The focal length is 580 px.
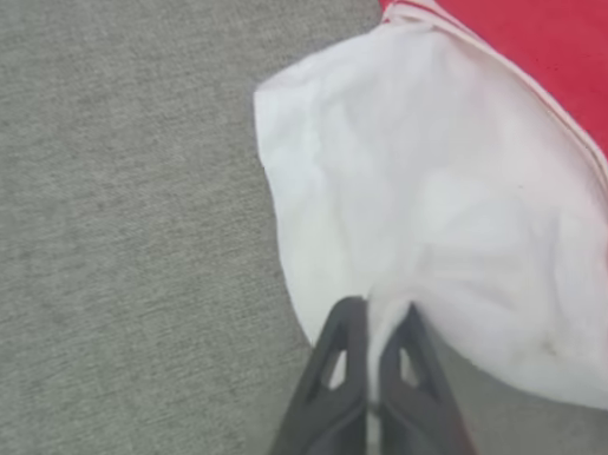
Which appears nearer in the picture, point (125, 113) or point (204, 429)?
point (204, 429)

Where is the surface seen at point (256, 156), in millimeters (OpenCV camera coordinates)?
(-14, -22, 183)

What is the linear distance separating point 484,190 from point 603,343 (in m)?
0.056

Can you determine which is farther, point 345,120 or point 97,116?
point 97,116

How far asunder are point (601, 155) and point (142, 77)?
5.62 inches

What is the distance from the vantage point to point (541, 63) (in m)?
0.187

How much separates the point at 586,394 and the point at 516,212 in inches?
2.21

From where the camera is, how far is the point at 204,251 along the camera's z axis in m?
0.175

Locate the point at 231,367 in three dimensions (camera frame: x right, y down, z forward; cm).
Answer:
(-2.0, 4.0, 16.7)

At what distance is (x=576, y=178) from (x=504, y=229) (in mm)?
36

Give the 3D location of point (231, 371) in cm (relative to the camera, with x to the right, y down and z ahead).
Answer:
(-2.0, 4.1, 16.7)

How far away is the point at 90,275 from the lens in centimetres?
17.4

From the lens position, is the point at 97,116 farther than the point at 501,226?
Yes

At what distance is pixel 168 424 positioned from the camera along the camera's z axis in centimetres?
16.4

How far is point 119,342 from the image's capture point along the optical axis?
169 millimetres

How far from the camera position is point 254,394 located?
166 millimetres

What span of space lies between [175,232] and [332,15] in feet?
0.289

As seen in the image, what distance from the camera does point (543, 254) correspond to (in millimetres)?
152

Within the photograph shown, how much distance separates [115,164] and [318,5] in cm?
8.3

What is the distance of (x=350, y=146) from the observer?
0.158 metres

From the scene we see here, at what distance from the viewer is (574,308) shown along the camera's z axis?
0.154 meters
